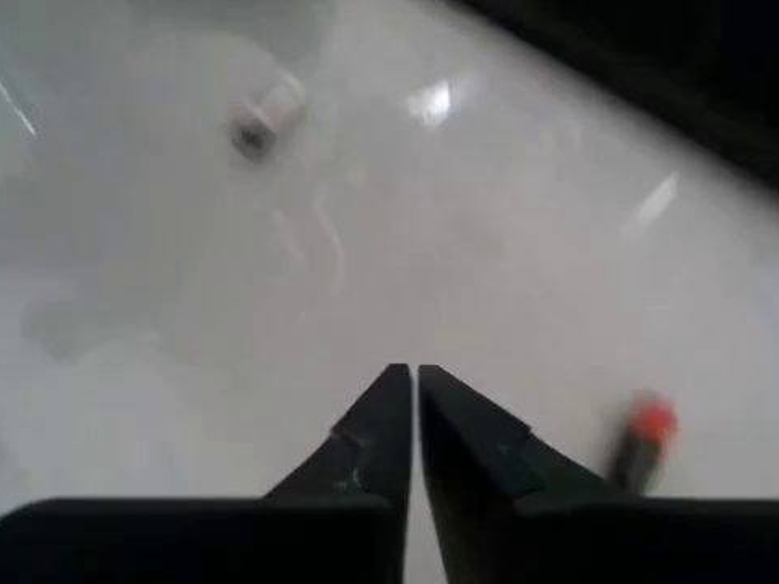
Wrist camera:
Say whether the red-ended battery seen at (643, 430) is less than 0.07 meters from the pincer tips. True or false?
False.
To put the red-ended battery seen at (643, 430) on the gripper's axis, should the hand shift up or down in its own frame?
Down.
